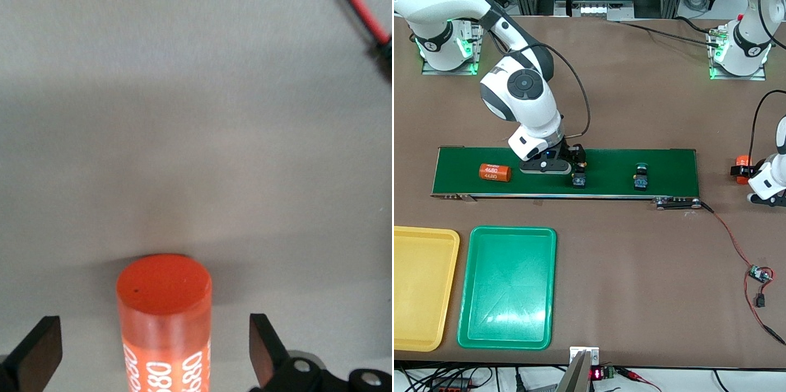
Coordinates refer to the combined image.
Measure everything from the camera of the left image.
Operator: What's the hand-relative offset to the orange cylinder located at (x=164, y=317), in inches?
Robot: right by 0.2 inches; up by 0.5 inches; back by 0.9 inches
